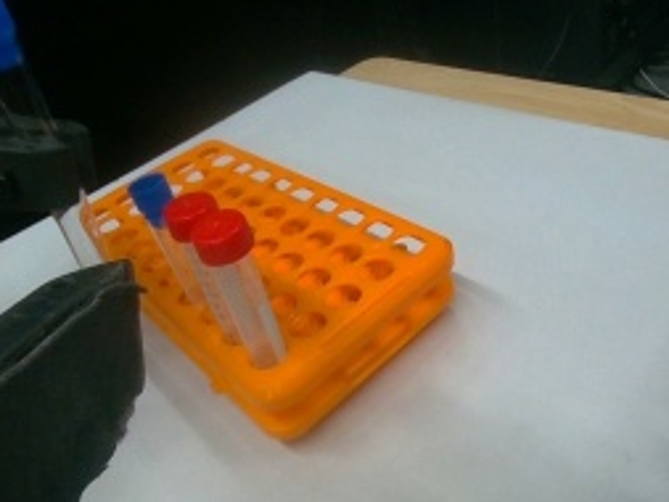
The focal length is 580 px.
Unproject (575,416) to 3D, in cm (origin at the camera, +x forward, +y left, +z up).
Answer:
(24.8, -10.6, -7.3)

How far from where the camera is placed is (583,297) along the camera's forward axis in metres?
0.300

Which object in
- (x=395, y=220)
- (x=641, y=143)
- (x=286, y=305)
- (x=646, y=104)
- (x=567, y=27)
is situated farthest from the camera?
(x=567, y=27)

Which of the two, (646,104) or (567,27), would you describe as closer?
(646,104)

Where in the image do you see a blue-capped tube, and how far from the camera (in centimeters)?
[154, 199], 23.4 centimeters

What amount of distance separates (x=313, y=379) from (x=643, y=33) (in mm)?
1882

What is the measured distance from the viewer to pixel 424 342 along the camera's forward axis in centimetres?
30.2

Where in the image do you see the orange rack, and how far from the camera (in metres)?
[358, 262], 0.288 metres

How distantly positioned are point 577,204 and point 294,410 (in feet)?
0.744

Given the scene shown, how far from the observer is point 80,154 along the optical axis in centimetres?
20.8

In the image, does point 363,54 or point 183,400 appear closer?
point 183,400

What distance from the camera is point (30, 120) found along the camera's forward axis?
0.200 meters

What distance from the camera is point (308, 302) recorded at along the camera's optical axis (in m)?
0.274

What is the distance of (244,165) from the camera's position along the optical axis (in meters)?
0.409

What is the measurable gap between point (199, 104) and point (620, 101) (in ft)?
3.053

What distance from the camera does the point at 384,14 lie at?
158.6 centimetres

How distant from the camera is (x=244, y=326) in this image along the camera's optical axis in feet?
0.749

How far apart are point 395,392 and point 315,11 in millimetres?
1399

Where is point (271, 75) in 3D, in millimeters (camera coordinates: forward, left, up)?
(1394, 151, 424)
